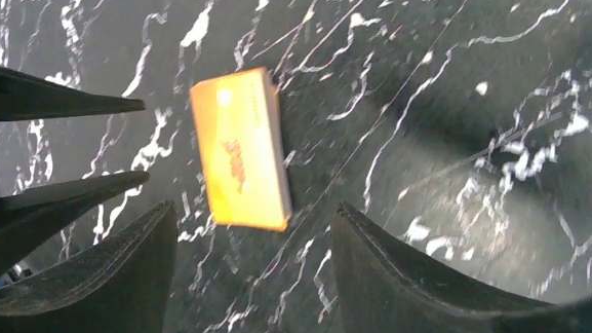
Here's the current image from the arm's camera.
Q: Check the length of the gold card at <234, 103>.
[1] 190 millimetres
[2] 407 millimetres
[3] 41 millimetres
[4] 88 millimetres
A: 4
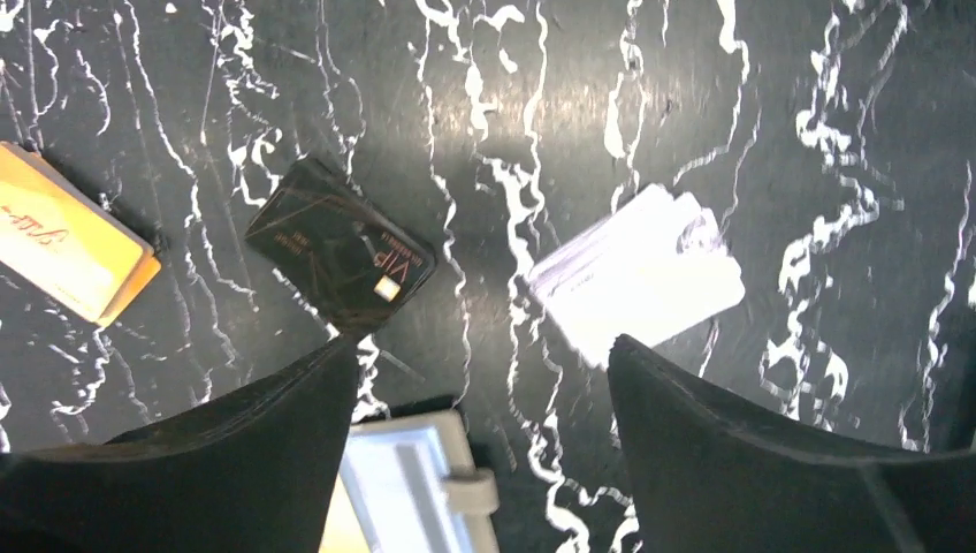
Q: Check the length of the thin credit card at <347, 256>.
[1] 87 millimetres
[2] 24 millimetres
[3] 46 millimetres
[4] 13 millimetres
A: 1
